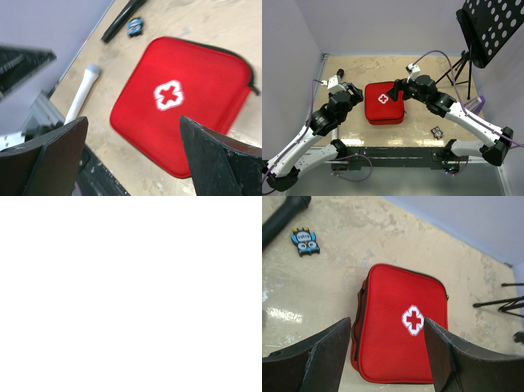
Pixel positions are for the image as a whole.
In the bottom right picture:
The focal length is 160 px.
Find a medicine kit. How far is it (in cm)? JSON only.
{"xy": [401, 330], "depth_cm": 33.1}
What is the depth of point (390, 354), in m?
0.31
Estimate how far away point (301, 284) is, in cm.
37.1
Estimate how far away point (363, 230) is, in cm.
49.2
